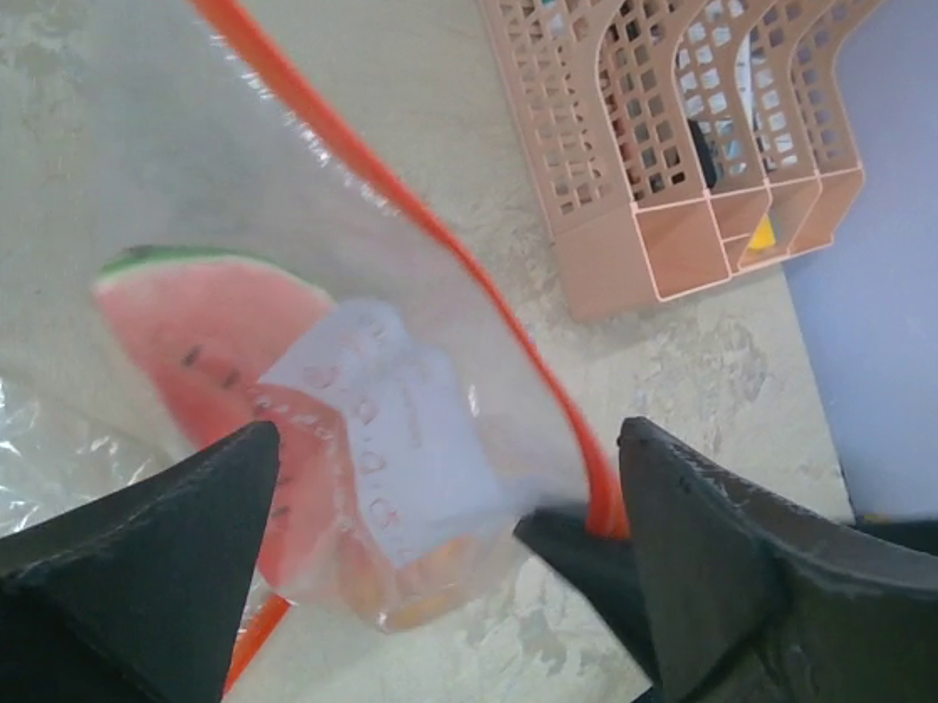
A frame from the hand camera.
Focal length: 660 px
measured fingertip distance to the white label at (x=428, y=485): 2.4 inches
